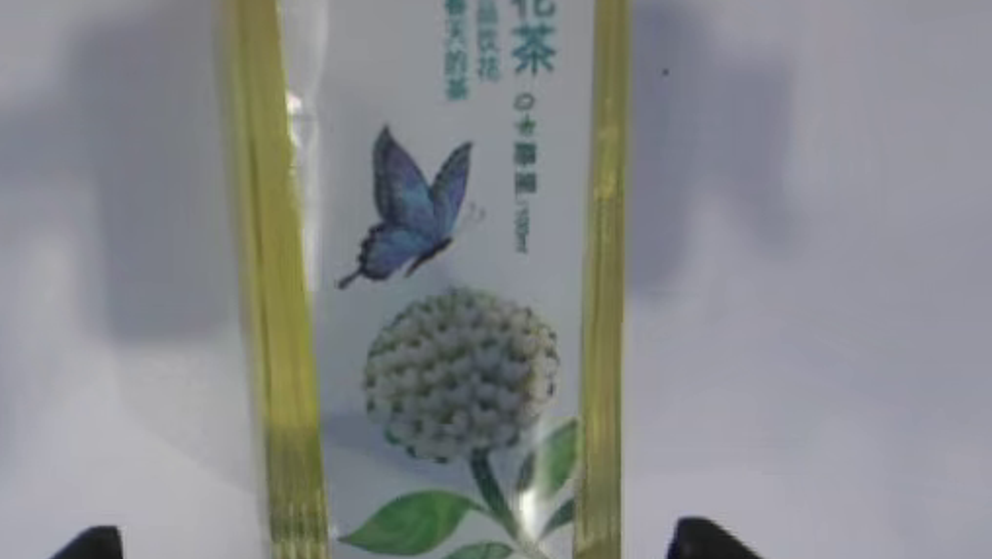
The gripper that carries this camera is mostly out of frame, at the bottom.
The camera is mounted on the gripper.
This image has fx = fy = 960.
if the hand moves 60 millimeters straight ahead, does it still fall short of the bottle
No.

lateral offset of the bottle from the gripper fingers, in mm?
right by 5

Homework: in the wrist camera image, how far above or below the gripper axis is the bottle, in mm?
up by 54

